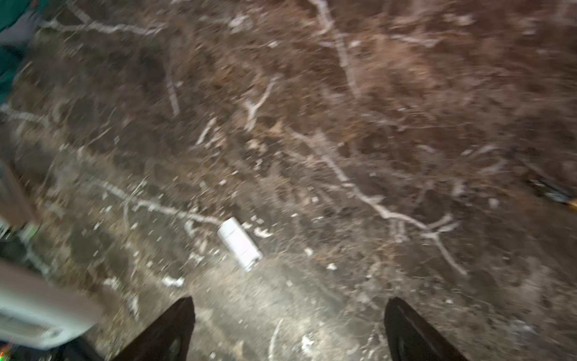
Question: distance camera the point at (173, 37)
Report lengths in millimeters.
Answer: 319

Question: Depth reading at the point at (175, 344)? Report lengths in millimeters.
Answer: 77

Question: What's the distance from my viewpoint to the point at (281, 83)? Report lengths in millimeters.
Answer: 269

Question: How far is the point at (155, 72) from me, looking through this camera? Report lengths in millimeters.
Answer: 320

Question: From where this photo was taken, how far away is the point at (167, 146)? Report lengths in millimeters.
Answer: 300

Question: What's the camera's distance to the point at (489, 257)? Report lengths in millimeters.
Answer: 197

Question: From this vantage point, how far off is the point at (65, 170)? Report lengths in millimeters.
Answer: 341

